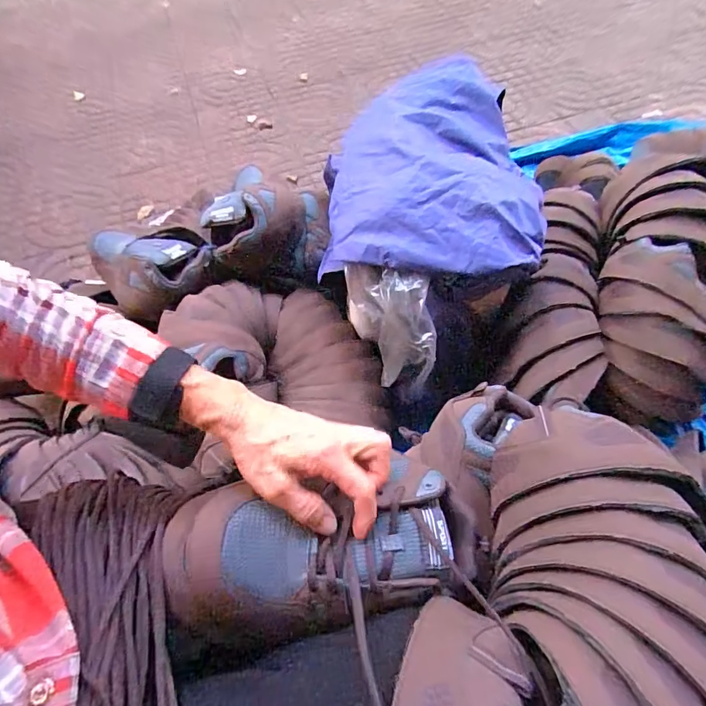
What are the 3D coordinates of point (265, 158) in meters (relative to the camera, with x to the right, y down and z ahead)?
(-0.252, -0.559, 1.282)

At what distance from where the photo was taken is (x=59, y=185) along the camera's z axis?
122.1 cm

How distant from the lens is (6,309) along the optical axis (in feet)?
0.924

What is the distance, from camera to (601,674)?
10.84 inches

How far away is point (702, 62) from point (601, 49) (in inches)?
12.13

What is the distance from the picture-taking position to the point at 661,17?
149.7cm

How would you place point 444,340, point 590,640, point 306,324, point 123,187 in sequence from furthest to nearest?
1. point 123,187
2. point 306,324
3. point 444,340
4. point 590,640

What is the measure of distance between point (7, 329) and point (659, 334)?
75.0cm

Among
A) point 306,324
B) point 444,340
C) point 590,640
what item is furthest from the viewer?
point 306,324

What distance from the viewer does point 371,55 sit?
157.4 cm

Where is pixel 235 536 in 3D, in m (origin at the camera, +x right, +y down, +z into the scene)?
(-0.085, 0.133, 0.322)

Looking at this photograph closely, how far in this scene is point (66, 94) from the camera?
4.956 ft

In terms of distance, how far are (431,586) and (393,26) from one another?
179.3cm

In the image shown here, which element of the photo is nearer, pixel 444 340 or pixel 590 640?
pixel 590 640

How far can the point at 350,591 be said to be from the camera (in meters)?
0.318

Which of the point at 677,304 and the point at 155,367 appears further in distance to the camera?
the point at 677,304

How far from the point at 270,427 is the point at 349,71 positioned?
5.300ft

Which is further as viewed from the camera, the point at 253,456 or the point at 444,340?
the point at 444,340

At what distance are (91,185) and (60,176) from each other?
0.167 metres

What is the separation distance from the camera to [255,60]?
1506 mm

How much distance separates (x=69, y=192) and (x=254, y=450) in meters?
1.230

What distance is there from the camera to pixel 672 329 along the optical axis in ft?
2.069

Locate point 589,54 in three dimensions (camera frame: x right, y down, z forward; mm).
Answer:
(816, -1031, 1541)
